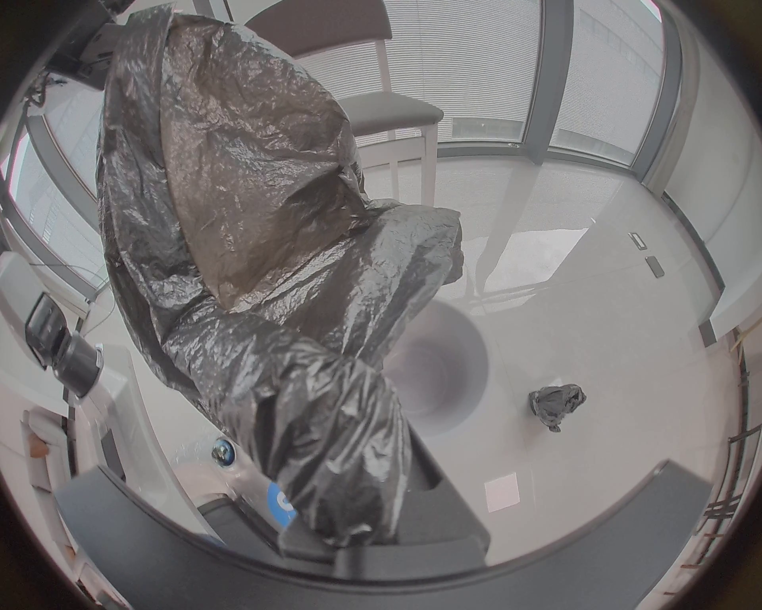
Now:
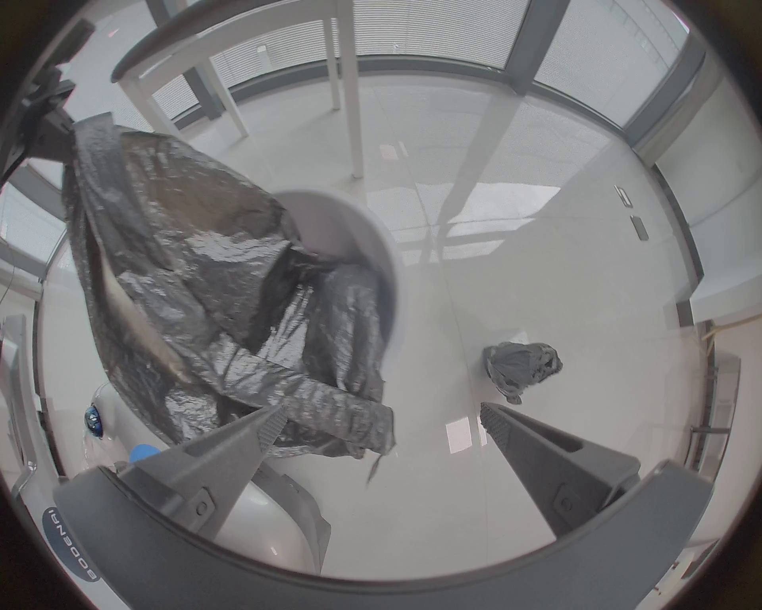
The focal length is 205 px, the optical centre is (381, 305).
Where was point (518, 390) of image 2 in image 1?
[557, 419]
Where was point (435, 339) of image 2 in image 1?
[492, 388]
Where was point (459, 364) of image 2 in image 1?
[511, 406]
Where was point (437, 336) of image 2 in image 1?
[494, 386]
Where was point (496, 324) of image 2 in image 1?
[537, 373]
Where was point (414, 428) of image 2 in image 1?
[478, 458]
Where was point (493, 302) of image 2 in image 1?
[534, 357]
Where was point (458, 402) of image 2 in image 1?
[512, 436]
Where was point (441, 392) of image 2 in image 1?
[499, 429]
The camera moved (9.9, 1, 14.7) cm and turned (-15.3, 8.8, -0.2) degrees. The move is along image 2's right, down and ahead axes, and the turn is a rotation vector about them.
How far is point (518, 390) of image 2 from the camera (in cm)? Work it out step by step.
Match in image 1: (557, 419)
Lens distortion: too large to triangulate
Depth ≈ 25.8 cm
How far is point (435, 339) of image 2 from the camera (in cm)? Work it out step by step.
Match in image 1: (492, 388)
Lens distortion: too large to triangulate
Depth ≈ 38.7 cm
